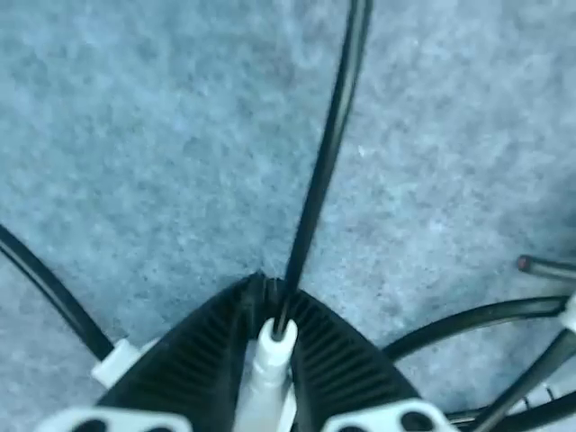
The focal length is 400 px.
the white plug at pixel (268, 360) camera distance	107 mm
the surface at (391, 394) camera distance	85 mm
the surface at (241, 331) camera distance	110 mm
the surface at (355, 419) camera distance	75 mm
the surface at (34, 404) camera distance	161 mm
